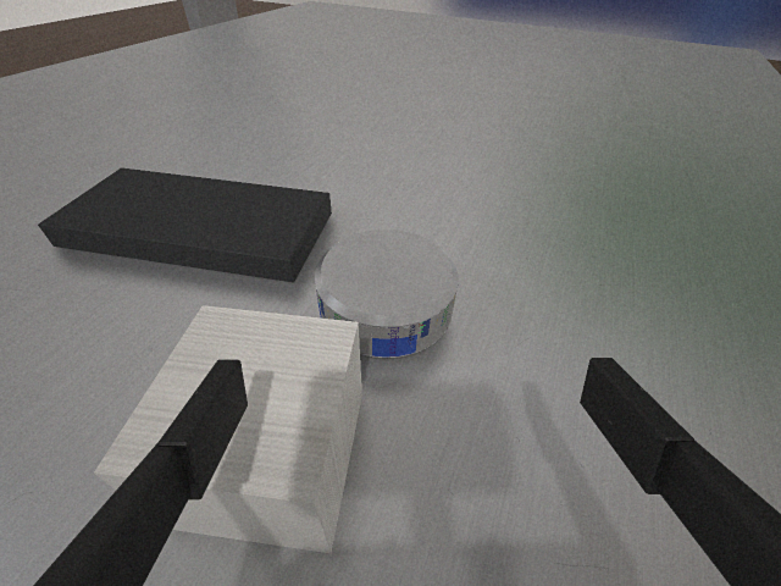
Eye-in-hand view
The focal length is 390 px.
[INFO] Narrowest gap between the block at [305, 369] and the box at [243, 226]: 7.9 cm
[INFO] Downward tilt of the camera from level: 44 degrees
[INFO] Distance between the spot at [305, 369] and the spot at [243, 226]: 16.8 cm
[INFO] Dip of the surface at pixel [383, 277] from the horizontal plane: 0 degrees
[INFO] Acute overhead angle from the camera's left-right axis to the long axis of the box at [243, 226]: 11 degrees
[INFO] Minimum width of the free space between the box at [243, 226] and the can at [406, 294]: 2.5 cm
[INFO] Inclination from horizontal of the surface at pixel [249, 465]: 0 degrees
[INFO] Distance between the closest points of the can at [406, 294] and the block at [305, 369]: 2.2 cm
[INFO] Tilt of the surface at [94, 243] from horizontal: 90 degrees
